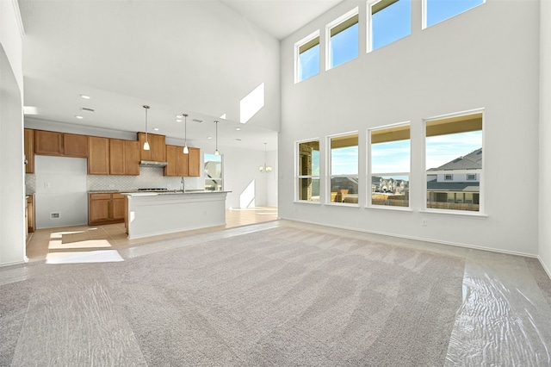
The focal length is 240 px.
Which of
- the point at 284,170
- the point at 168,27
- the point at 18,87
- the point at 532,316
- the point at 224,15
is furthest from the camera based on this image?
the point at 284,170

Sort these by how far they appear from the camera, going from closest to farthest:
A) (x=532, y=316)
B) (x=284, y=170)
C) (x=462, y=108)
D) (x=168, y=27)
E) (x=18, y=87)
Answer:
(x=532, y=316) < (x=18, y=87) < (x=462, y=108) < (x=168, y=27) < (x=284, y=170)

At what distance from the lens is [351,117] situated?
5801mm

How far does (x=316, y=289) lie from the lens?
252 cm

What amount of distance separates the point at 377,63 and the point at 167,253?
18.8 ft

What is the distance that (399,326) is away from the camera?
1870 mm

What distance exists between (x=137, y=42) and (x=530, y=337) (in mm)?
6593

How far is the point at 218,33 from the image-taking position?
5.87m

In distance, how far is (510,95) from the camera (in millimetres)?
3721

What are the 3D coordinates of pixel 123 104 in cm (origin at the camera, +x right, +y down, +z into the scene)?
(-321, -166, 502)

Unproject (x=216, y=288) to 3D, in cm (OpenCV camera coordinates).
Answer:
(-64, 113, 257)

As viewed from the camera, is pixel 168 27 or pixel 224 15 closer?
pixel 168 27

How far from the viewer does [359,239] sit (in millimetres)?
4723

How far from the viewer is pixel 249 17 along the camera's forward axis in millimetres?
6508

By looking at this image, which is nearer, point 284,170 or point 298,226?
point 298,226

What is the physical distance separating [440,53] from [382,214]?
10.8ft

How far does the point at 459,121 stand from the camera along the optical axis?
434 cm

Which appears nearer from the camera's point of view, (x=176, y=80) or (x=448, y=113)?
(x=448, y=113)

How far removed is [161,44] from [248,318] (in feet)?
17.7

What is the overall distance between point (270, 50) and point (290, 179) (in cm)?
398

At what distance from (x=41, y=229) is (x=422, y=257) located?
854cm

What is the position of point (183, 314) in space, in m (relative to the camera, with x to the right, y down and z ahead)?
(-0.79, 1.13, 2.04)

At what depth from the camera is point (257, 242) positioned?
177 inches
